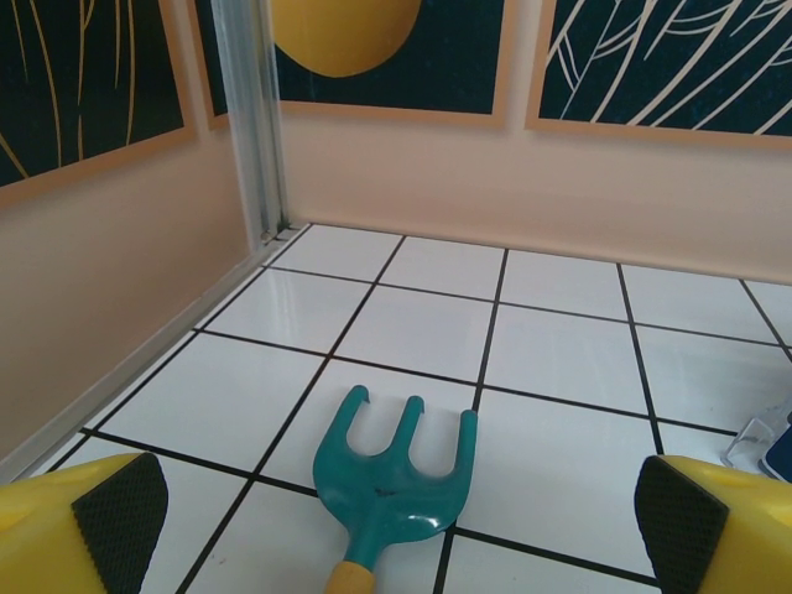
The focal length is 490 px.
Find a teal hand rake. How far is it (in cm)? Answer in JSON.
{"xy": [394, 472], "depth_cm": 22.1}
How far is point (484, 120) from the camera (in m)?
0.452
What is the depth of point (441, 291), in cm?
39.6
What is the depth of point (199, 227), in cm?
44.7
